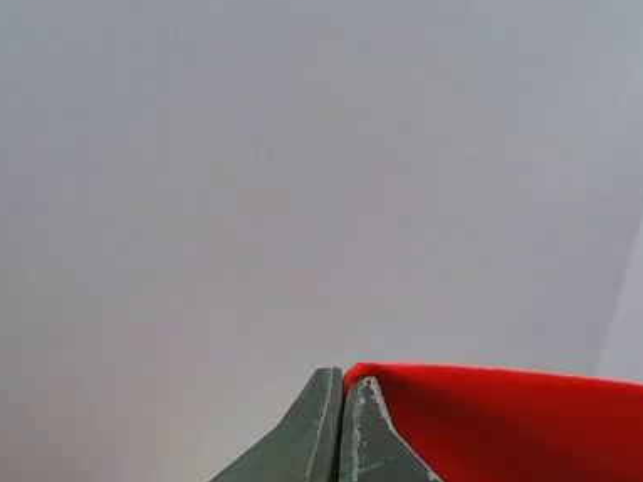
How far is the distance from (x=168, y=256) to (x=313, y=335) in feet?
0.729

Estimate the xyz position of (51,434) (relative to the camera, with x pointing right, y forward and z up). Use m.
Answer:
(-0.315, 0.783, -0.227)

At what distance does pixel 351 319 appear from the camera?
2.902 ft

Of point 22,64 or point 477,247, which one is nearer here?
point 22,64

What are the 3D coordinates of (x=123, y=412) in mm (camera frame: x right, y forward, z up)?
(-239, 807, -209)

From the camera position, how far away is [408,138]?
822mm

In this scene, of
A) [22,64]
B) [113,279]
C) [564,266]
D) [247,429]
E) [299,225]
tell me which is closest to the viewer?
[22,64]

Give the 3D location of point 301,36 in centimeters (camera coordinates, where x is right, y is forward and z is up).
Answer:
(-2.0, 73.1, 22.3)

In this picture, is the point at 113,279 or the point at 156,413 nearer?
the point at 113,279

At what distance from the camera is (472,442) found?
0.153 metres

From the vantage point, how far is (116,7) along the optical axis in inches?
25.91

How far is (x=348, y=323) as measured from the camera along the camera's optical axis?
2.902 feet

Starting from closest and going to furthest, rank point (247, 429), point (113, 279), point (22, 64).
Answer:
point (22, 64)
point (113, 279)
point (247, 429)

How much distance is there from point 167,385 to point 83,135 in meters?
0.316

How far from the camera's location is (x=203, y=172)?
2.437ft

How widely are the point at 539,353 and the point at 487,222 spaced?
0.281 meters

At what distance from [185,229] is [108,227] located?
8.2 cm

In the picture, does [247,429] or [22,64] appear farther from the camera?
[247,429]

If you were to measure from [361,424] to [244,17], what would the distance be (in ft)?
2.160

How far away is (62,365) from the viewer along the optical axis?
2.493 feet

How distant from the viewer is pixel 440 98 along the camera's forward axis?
819 mm

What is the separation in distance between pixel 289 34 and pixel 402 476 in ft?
2.270

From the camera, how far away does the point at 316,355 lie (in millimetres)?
882
